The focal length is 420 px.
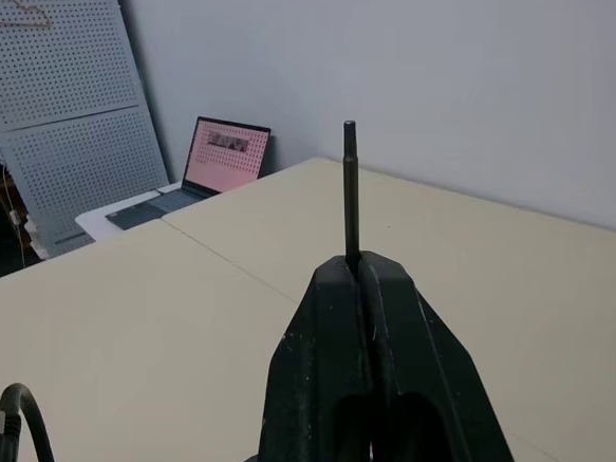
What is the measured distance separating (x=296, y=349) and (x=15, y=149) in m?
1.449

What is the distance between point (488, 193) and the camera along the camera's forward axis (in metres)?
0.668

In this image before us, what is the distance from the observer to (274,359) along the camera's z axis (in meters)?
0.067

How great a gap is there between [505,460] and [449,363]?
1.5cm

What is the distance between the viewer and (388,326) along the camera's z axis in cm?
6.8

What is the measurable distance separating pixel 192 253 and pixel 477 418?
1.856ft

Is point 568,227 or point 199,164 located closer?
point 568,227

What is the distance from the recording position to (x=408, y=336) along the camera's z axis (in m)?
0.066

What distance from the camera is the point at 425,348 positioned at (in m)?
0.065

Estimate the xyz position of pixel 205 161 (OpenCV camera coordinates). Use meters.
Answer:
(-0.281, -0.190, 1.134)

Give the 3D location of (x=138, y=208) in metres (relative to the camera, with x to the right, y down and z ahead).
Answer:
(-0.456, -0.059, 1.115)

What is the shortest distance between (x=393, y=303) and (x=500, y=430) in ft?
0.081

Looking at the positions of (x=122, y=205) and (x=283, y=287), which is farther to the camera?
(x=122, y=205)

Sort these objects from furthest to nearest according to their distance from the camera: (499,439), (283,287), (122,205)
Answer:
(122,205) > (283,287) > (499,439)

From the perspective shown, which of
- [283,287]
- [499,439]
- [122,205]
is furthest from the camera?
[122,205]

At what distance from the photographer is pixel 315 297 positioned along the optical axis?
75 mm

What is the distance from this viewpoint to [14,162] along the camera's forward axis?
1.215 metres

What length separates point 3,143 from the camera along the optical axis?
1.184 metres

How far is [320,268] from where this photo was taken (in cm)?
8.6

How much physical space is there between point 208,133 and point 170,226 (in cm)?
52.3

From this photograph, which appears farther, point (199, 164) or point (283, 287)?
point (199, 164)

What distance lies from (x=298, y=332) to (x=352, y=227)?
0.033 meters

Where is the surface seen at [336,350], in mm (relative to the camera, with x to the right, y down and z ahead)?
(4, 18, 64)
